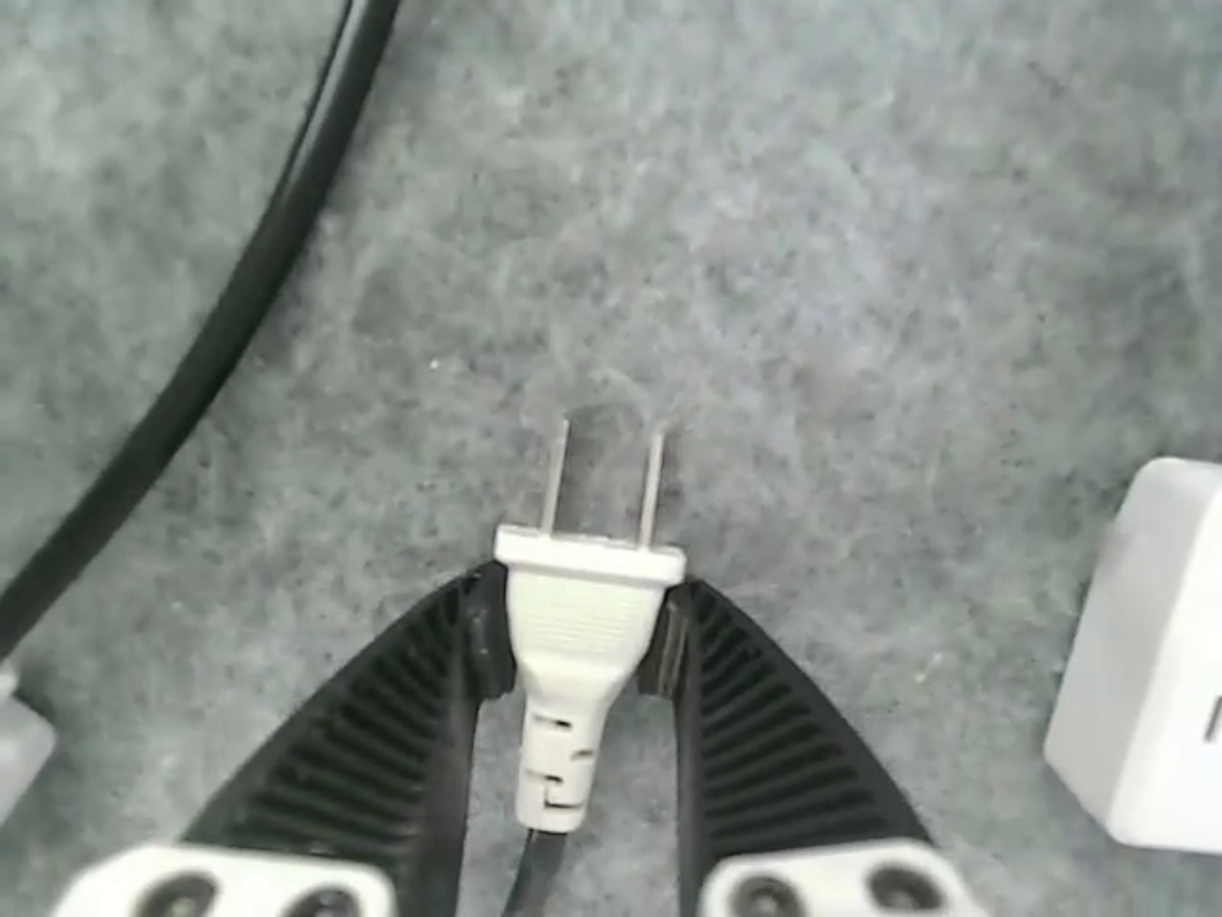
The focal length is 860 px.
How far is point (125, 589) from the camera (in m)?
0.110
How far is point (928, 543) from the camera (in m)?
0.114
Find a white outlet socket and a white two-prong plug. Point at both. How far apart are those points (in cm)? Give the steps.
White outlet socket: at (1152, 660), depth ≈ 10.6 cm
White two-prong plug: at (579, 639), depth ≈ 11.1 cm
Gap in the image plane ≈ 7.1 cm
Depth gap = 11.1 − 10.6 = 0.5 cm
Distance = √(gap in the image plane² + depth gap²) = √(7.1² + 0.5²) = 7.1 cm
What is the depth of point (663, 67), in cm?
9.5
